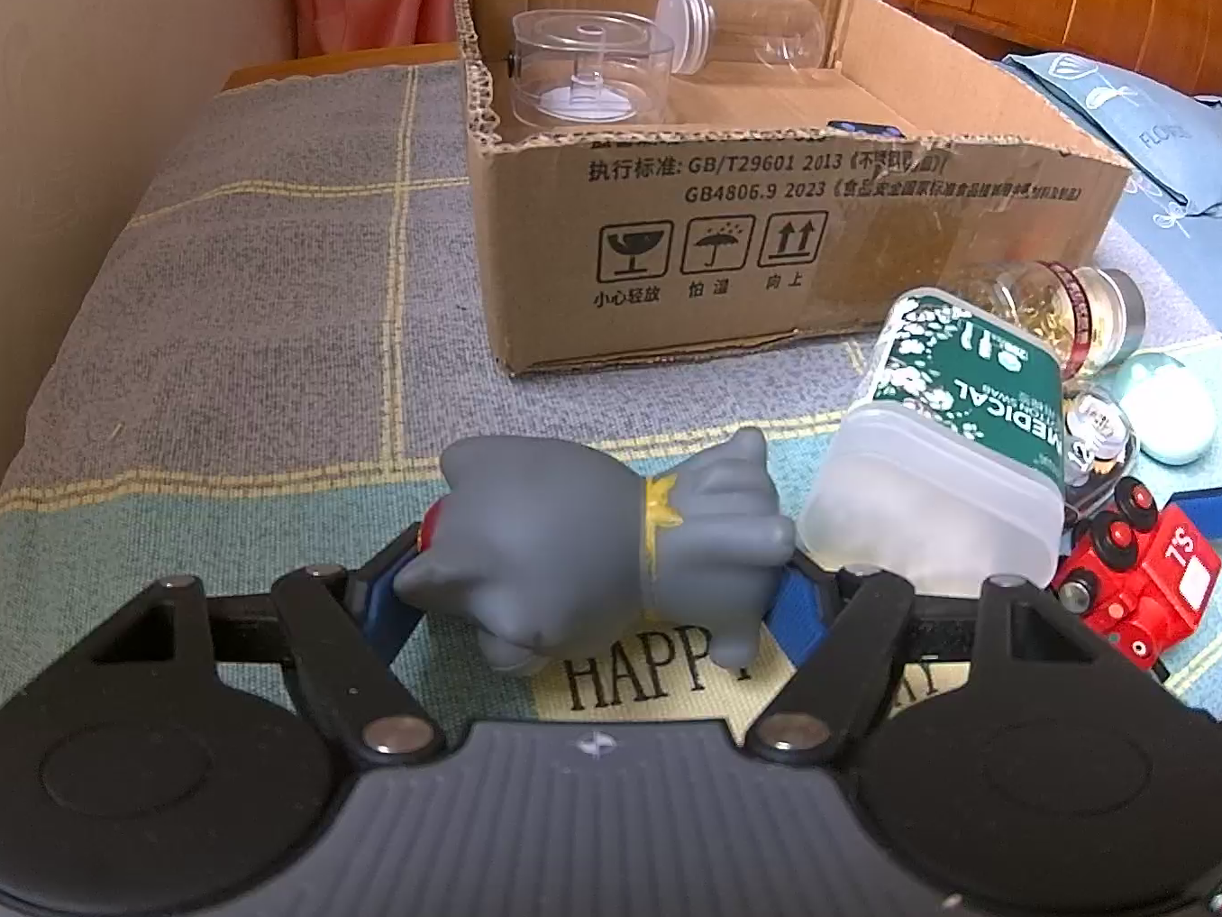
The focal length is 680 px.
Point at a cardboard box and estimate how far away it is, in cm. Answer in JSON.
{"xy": [735, 225], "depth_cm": 17.8}
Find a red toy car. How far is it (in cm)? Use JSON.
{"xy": [1141, 575], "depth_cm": 13.3}
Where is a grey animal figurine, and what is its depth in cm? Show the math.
Location: (550, 543)
Opposite edges: (416, 555), (793, 547)
Span in pixels = sqrt((793 - 416)^2 + (555 - 547)^2) = 377 px
Actual span ≈ 6.6 cm
Depth = focal length * actual span / span in pixels = 680 * 6.6 / 377 = 11.9 cm
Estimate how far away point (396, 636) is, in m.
0.107
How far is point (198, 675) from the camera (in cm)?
6.2
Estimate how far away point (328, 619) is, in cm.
8.2
